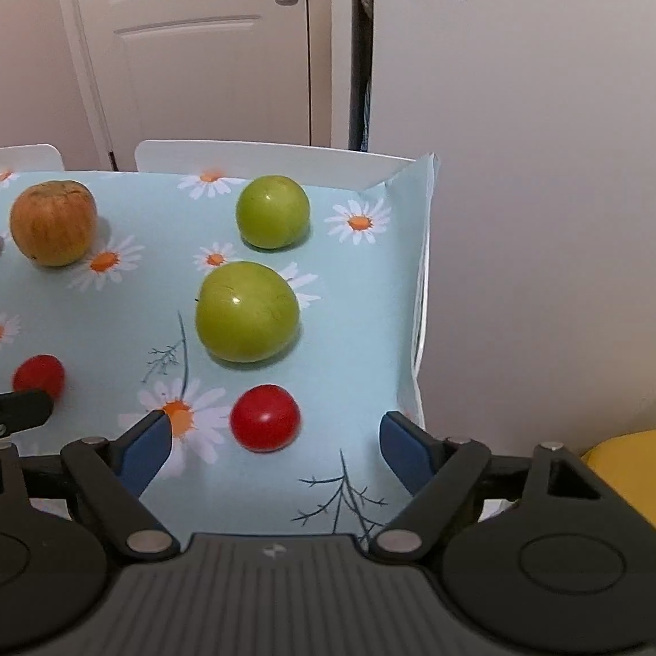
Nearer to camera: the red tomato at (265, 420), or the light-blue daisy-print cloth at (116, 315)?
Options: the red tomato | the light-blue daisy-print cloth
the red tomato

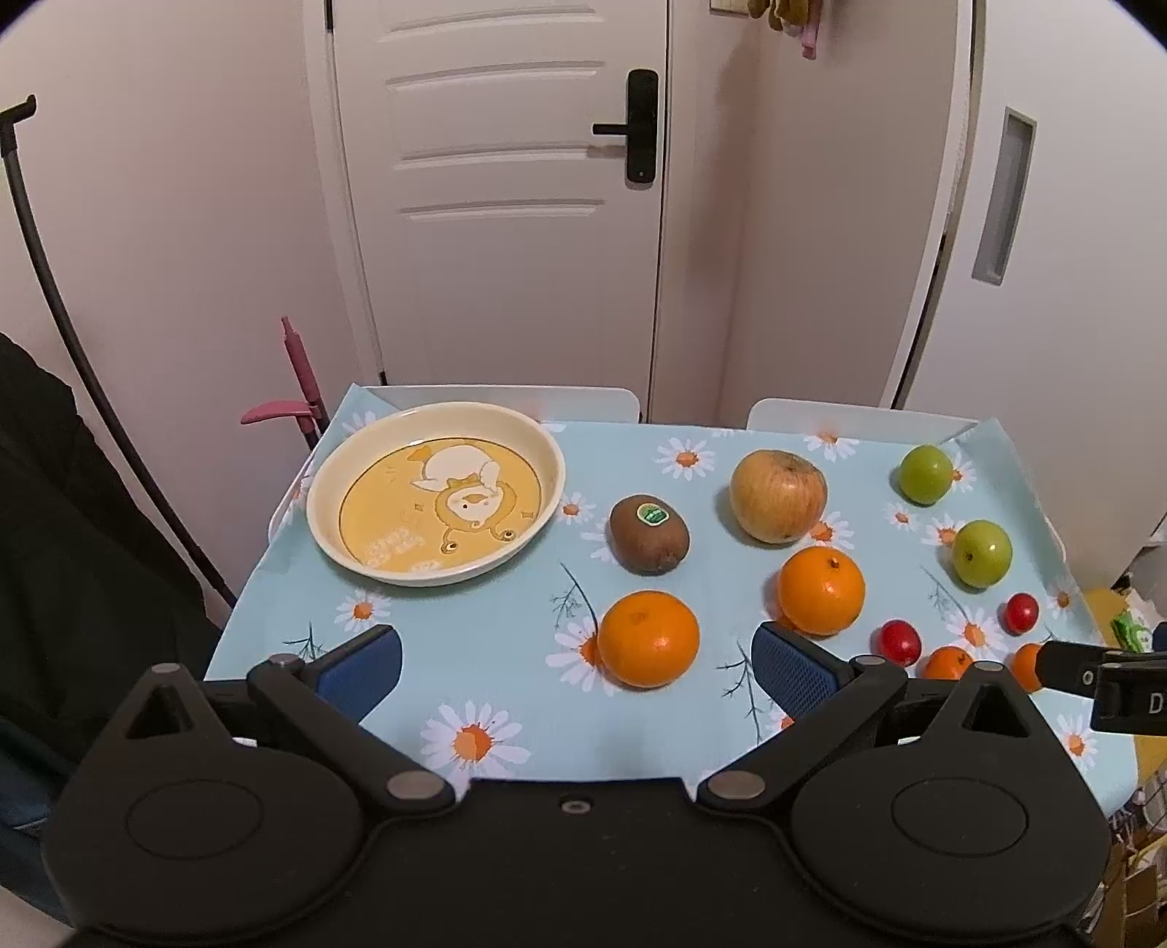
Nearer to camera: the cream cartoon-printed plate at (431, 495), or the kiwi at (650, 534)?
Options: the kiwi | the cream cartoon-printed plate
the kiwi

